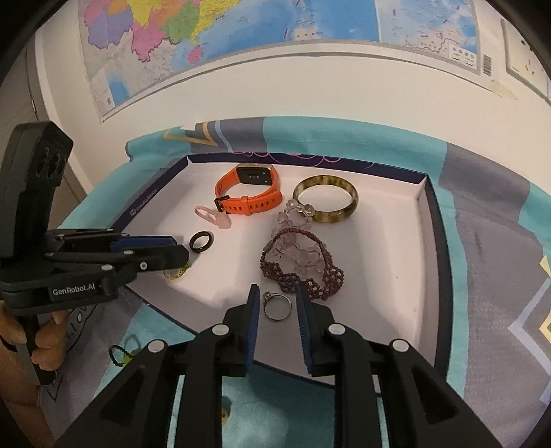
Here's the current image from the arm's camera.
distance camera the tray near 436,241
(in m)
Roughly 0.12 metres.

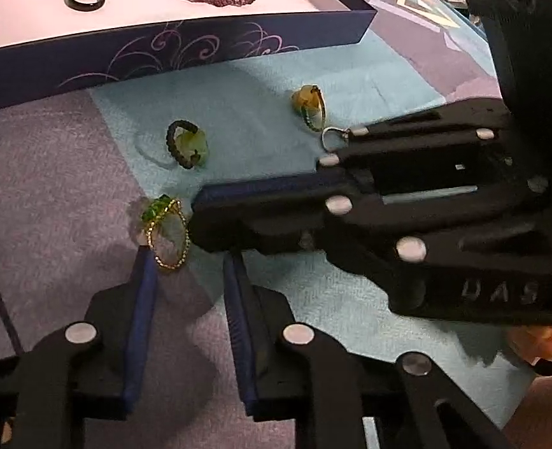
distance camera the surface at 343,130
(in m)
Roughly 0.20 metres.

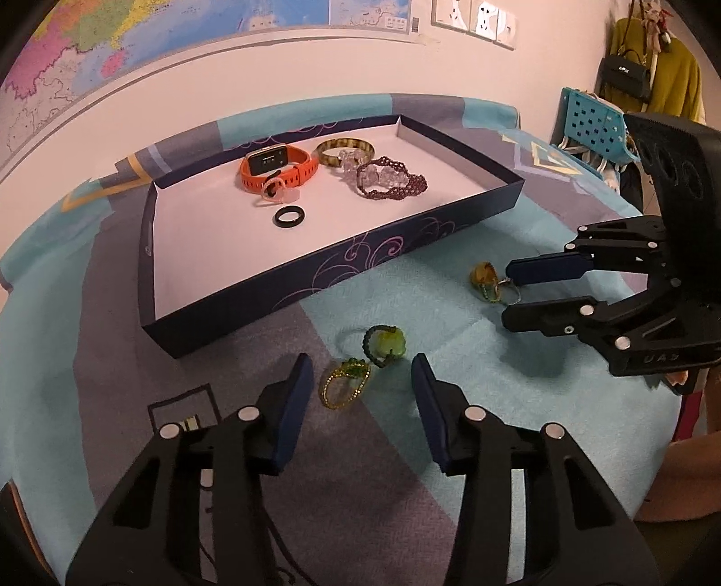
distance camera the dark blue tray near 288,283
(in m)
Roughly 0.14 metres.

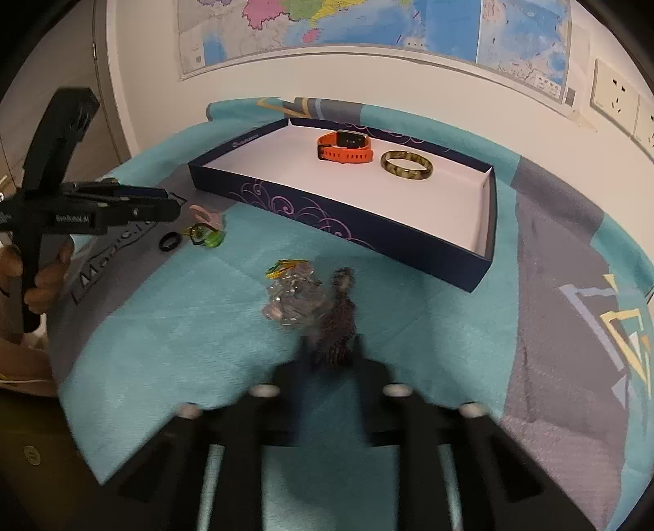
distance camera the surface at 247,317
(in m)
Roughly 0.14 metres.

